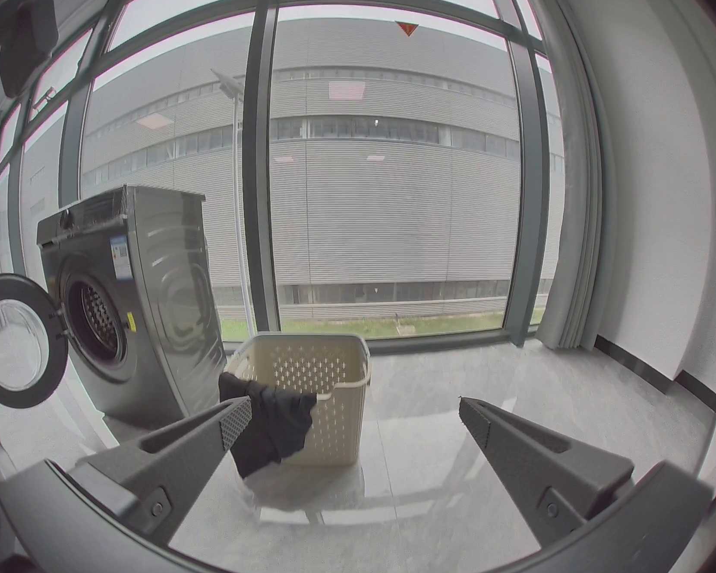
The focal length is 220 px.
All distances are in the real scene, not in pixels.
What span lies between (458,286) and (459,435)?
780 mm

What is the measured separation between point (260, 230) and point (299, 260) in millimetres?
240

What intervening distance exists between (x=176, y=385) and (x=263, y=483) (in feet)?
1.31

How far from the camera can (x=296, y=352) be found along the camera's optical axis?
0.72m

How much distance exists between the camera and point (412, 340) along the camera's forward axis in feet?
4.11

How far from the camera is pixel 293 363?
2.398 feet

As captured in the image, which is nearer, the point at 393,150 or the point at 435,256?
the point at 393,150

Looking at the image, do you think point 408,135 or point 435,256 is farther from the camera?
point 435,256

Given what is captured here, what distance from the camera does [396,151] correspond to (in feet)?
3.18

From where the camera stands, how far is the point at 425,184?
1028 mm

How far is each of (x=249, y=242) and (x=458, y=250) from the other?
1.04 metres

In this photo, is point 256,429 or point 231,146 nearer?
point 256,429

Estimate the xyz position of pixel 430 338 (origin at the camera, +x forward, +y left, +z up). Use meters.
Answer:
(1.264, -0.427, -0.301)

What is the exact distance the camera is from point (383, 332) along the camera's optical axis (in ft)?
4.09

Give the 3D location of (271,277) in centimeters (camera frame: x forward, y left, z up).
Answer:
(106.0, 42.4, 4.3)

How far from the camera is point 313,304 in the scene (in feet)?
3.78

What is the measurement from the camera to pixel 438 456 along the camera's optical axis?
23.71 inches
